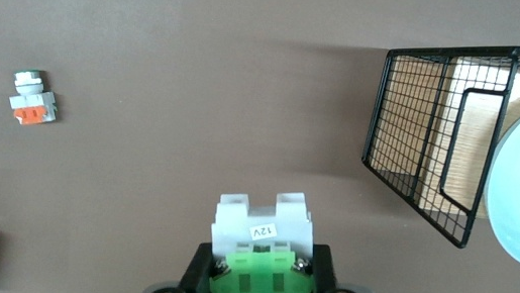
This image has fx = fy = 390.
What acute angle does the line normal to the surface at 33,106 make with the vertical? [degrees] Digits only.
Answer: 4
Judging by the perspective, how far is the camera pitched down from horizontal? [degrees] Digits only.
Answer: 76
